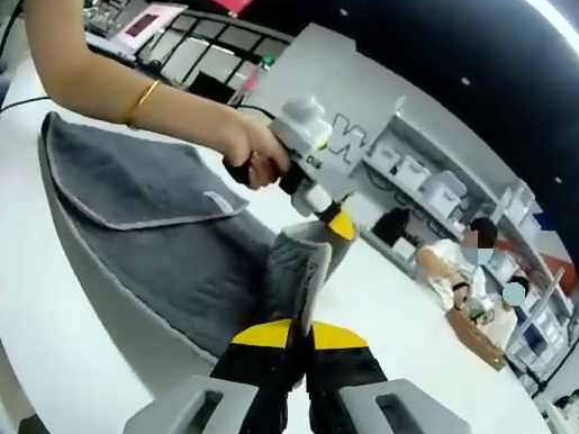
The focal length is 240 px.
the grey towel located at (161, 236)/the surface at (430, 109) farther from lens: the surface at (430, 109)
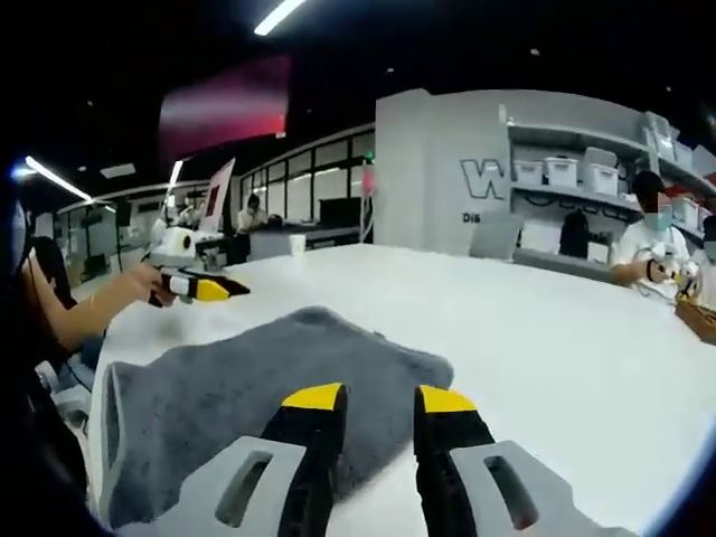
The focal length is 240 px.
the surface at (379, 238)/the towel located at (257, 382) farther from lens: the surface at (379, 238)
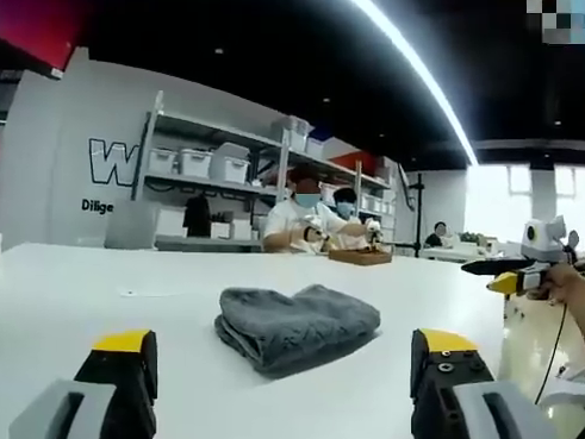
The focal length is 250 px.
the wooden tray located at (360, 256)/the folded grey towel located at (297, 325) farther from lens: the wooden tray
